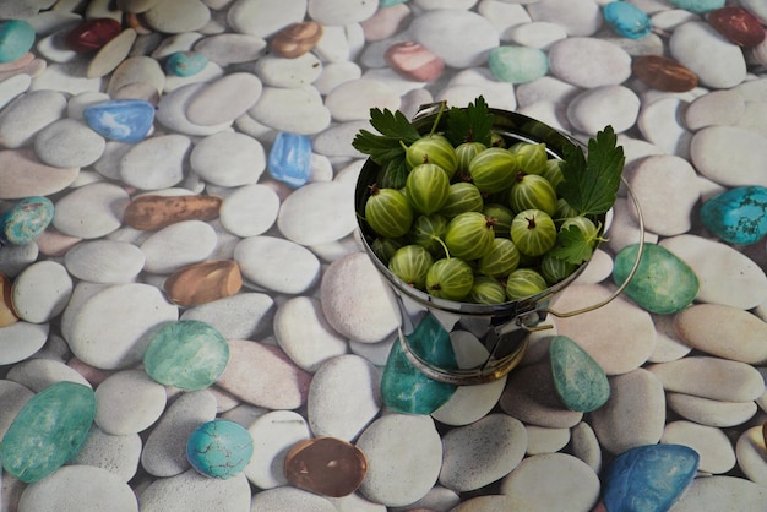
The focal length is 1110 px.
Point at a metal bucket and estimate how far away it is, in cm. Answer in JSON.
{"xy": [479, 316], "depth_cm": 46.7}
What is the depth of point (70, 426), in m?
0.51
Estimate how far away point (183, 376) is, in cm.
52.7
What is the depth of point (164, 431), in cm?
51.4
